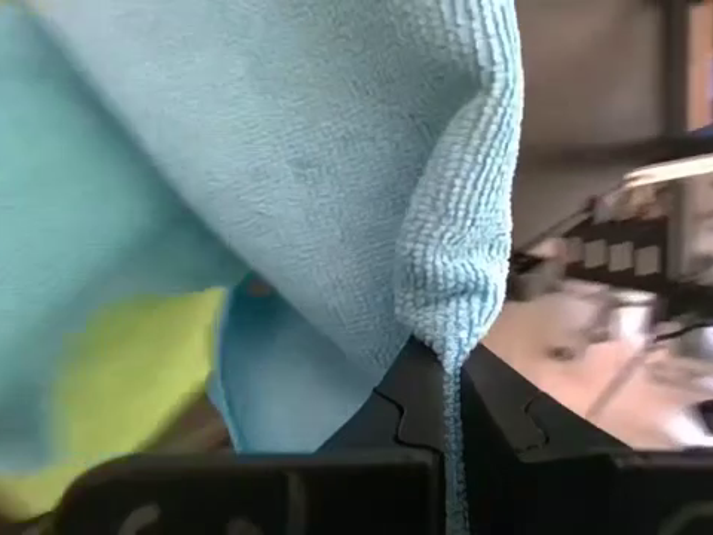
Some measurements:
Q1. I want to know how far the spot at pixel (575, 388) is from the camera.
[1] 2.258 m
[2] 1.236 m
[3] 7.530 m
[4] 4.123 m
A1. [1]

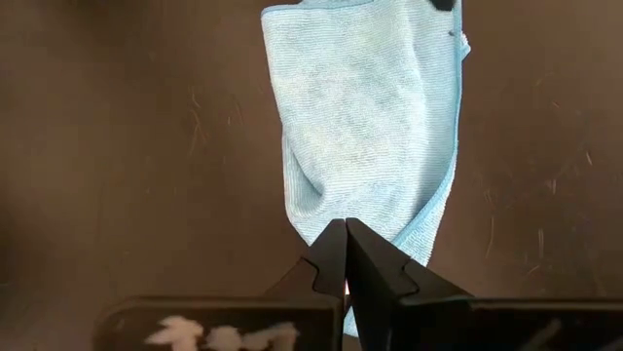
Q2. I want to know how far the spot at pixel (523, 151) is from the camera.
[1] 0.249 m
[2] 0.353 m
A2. [1]

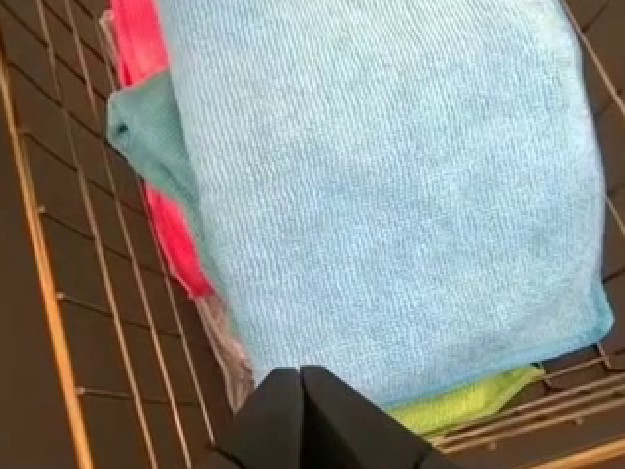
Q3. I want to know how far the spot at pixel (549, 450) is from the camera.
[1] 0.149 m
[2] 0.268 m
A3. [2]

